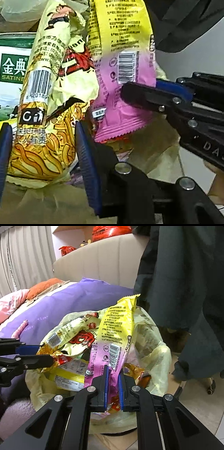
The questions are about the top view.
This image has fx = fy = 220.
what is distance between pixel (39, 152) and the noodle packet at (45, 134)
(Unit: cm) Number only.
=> 1.0
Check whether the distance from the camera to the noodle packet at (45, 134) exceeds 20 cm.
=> nope
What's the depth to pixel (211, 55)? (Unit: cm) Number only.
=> 80.7
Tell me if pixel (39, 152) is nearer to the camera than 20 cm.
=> yep
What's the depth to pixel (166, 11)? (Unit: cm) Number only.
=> 36.5
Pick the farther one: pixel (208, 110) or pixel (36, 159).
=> pixel (208, 110)
